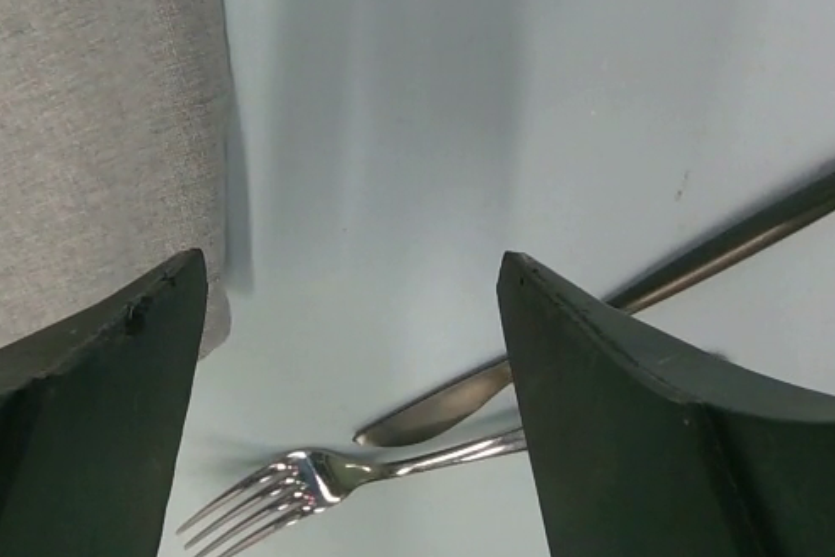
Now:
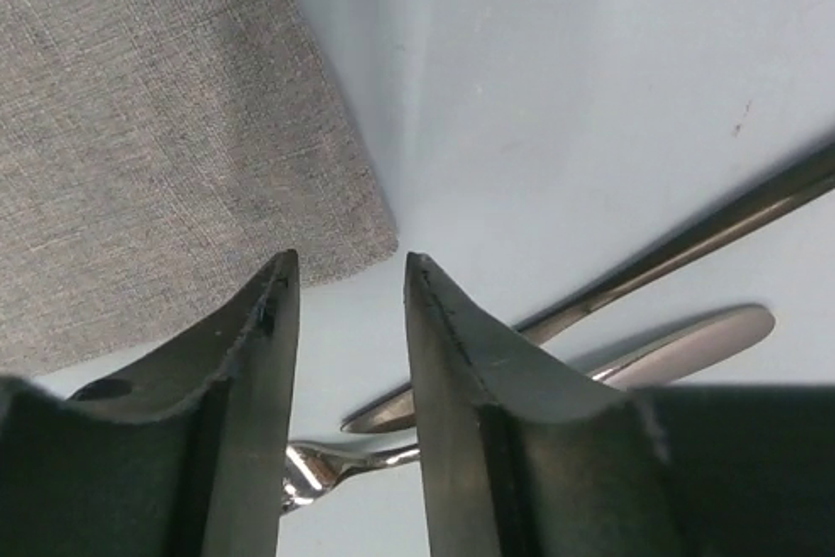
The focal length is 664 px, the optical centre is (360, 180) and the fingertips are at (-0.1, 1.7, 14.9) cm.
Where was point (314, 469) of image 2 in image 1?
[324, 477]
